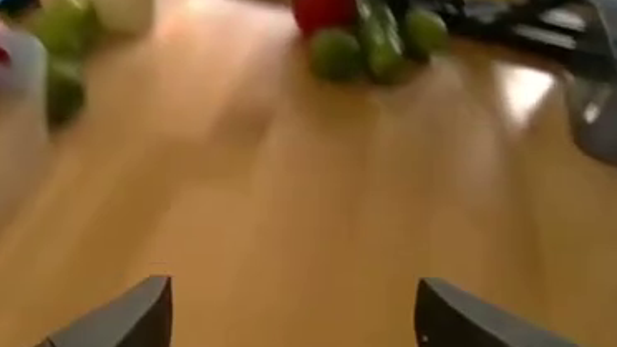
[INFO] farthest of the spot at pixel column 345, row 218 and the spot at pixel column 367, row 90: The spot at pixel column 367, row 90
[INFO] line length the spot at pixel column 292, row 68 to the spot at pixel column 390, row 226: 22 cm
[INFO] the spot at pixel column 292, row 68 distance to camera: 57 cm
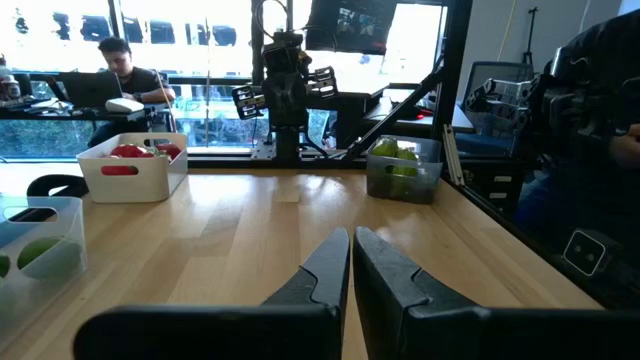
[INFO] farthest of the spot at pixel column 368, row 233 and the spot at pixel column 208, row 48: The spot at pixel column 208, row 48
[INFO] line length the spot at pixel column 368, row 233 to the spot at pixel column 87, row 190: 66 cm
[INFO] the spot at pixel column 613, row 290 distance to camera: 36 cm
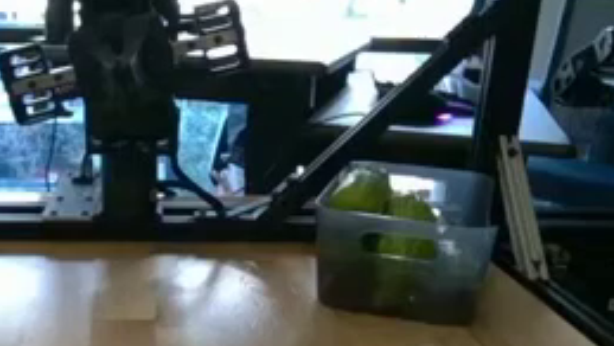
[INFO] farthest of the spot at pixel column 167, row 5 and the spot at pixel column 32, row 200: The spot at pixel column 32, row 200
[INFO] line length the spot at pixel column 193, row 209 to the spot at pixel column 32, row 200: 18 cm
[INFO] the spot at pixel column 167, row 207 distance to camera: 80 cm
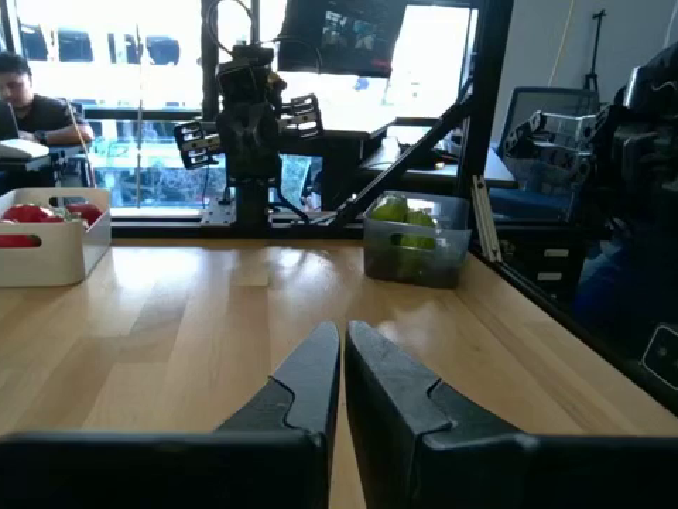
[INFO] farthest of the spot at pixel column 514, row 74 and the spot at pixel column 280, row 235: The spot at pixel column 514, row 74
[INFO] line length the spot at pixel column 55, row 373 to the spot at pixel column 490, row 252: 62 cm
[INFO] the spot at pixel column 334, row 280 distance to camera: 62 cm
